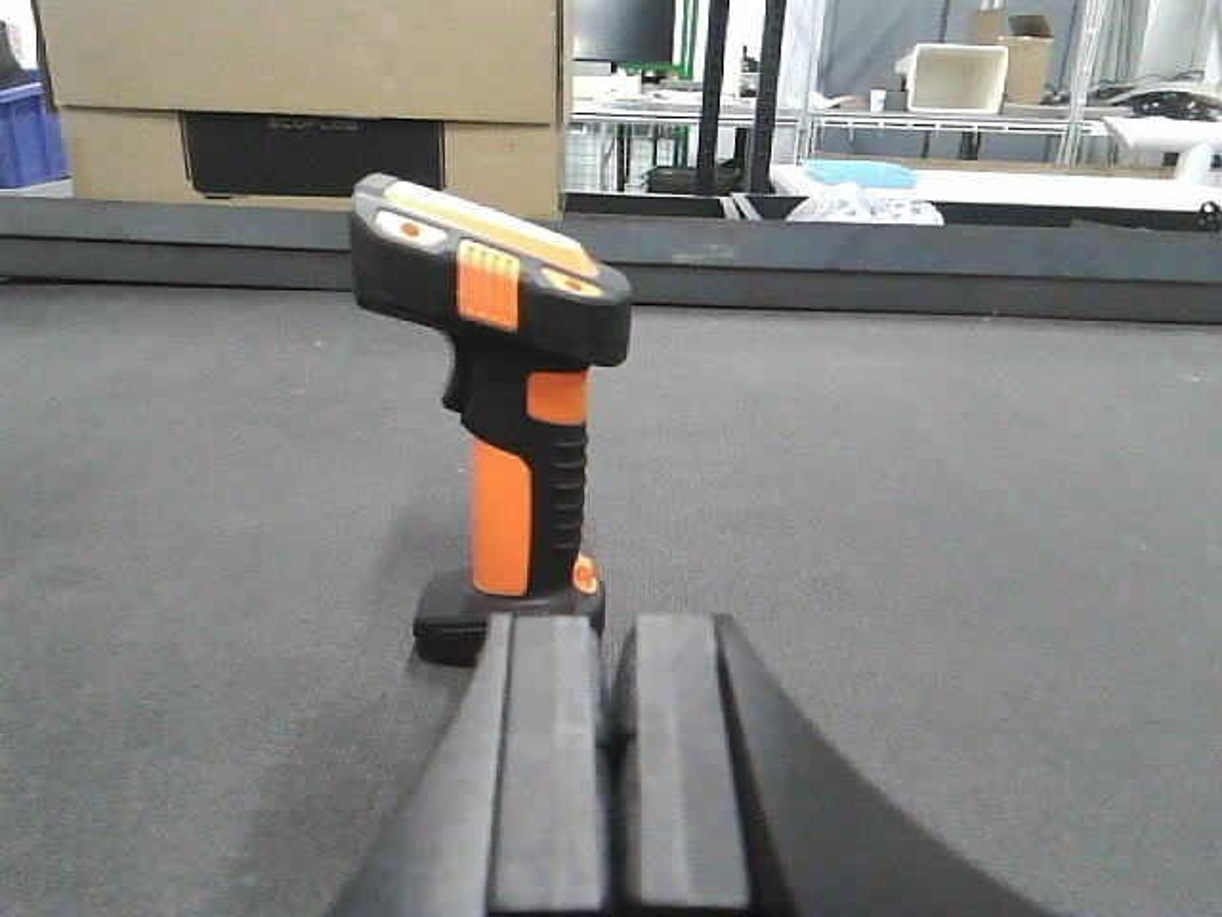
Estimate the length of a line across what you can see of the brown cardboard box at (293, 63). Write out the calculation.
Real size ≈ 47.0 cm
Edge pixels: (48, 63), (564, 63)
Size in pixels = 564 − 48 = 516 px
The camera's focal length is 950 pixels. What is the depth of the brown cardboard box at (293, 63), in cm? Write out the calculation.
Distance from the camera = focal length × real size ÷ size in pixels = 950 × 47.0 ÷ 516 = 86.5 cm
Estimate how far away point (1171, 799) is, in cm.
32.5
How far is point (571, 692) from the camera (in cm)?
10.1
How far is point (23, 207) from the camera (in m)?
0.899
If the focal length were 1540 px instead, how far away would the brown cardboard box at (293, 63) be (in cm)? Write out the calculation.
Distance from the camera = focal length × real size ÷ size in pixels = 1540 × 47.0 ÷ 516 = 140.3 cm
